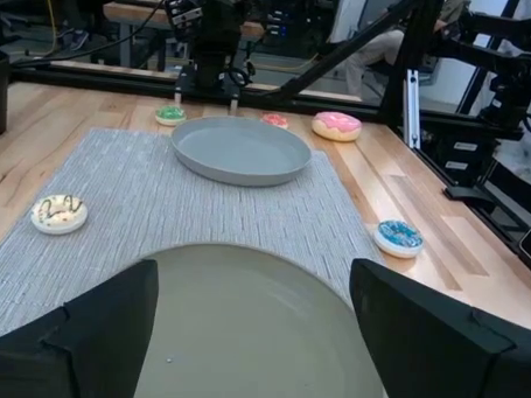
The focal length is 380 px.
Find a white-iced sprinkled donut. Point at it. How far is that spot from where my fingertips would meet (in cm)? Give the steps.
Where the fingertips would meet: pixel (258, 279), depth ≈ 11.0 cm
White-iced sprinkled donut: pixel (58, 210), depth ≈ 35.3 cm
Forward = object depth - fingertip depth = 35.3 - 11.0 = 24.3 cm
Right of the fingertips ≈ -16.4 cm
Down from the fingertips ≈ -2.1 cm
Distance = sqrt(forward^2 + right^2 + down^2) = sqrt(24.3^2 + (-16.4)^2 + (-2.1)^2) = 29.4 cm
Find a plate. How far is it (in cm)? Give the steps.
Pixel: (239, 151)
Edges: (172, 141), (308, 161)
Size in the image = sqrt((308 - 172)^2 + (161 - 141)^2) = 137 px
Physical size ≈ 19.3 cm
Depth = focal length * physical size / size in the image = 380 * 19.3 / 137 = 53.5 cm
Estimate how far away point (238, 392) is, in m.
0.237
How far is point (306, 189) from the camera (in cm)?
48.6
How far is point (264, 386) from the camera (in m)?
0.242
